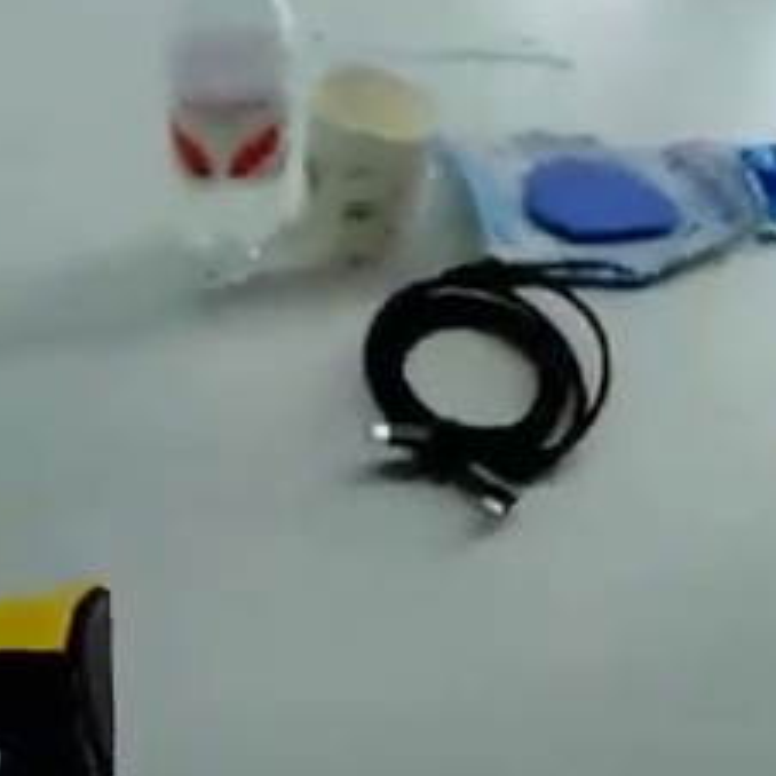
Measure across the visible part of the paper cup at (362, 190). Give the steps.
Actual size ~ 9.8 cm
Edges: (356, 260), (375, 69)
Size in pixels = sqrt((375 - 356)**2 + (260 - 69)**2) = 192 px
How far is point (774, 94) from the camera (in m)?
0.702
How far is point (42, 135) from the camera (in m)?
0.396
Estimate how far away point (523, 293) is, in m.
0.384
